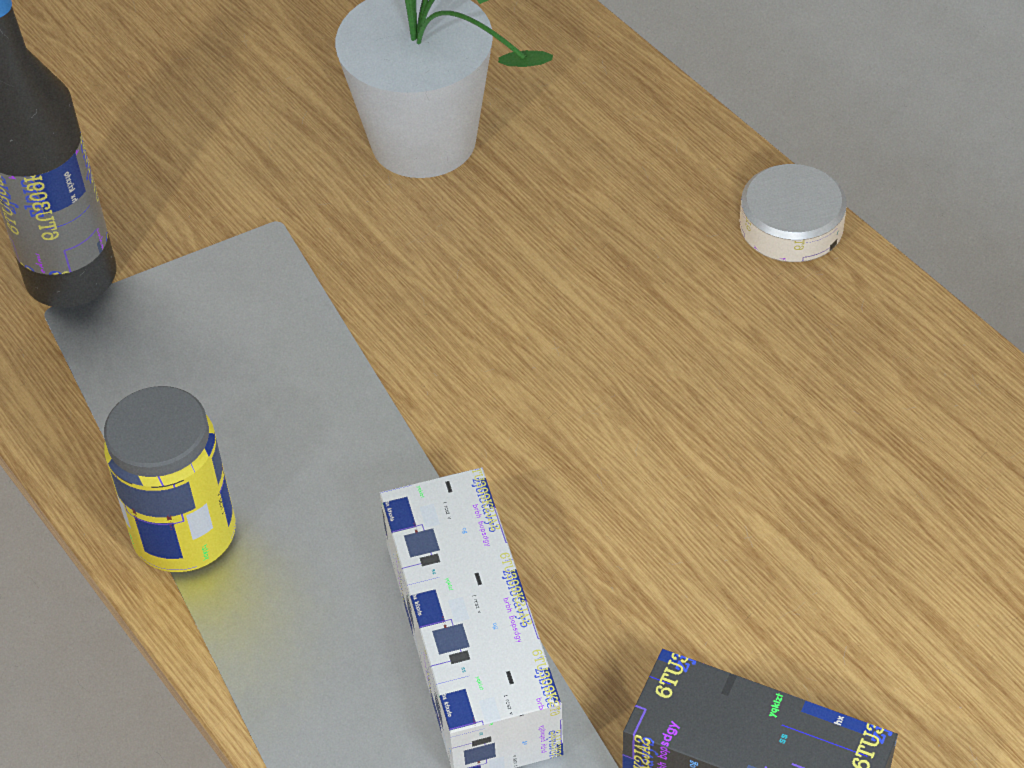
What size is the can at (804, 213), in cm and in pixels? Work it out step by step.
Real size ≈ 8.4 cm
Edges: (740, 213), (845, 213)
Size in pixels = 845 - 740 = 105 px
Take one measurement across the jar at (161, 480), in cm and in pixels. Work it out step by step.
Real size ≈ 7.5 cm
Edges: (116, 492), (222, 465)
Size in pixels = √((222 - 116)² + (492 - 465)²) = 109 px
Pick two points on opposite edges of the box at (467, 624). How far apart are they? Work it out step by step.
Real size ≈ 7.9 cm
Edges: (415, 639), (528, 607)
Size in pixels = √((528 - 415)² + (639 - 607)²) = 117 px
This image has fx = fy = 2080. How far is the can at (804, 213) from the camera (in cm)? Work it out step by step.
Depth = focal length · real size / size in pixels = 2080 · 8.4 / 105 = 166.4 cm
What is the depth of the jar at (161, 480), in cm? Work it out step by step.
Depth = focal length · real size / size in pixels = 2080 · 7.5 / 109 = 143.1 cm
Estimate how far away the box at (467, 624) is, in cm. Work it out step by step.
Depth = focal length · real size / size in pixels = 2080 · 7.9 / 117 = 140.4 cm
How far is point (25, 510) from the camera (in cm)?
242.7
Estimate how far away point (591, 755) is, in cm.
140.9
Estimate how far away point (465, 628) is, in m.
1.394
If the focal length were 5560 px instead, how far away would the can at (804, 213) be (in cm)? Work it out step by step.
Depth = focal length · real size / size in pixels = 5560 · 8.4 / 105 = 444.8 cm
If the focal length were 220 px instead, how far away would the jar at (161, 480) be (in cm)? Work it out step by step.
Depth = focal length · real size / size in pixels = 220 · 7.5 / 109 = 15.1 cm
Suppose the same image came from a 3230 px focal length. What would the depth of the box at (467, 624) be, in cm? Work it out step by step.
Depth = focal length · real size / size in pixels = 3230 · 7.9 / 117 = 218.1 cm
